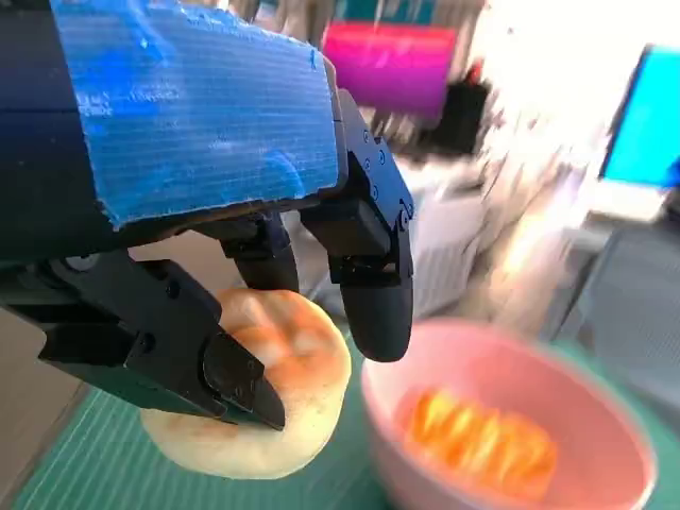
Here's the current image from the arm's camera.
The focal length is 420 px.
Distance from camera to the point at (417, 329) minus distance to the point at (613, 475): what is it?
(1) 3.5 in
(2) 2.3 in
1
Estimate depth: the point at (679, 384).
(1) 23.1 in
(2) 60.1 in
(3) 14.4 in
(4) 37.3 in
4
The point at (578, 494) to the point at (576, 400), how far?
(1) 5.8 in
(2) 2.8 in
2
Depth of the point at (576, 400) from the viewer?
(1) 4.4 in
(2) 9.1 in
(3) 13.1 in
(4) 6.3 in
3
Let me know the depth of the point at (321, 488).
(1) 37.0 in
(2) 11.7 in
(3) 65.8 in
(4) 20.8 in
2
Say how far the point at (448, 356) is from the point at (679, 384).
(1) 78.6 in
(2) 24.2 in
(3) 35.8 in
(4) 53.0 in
3
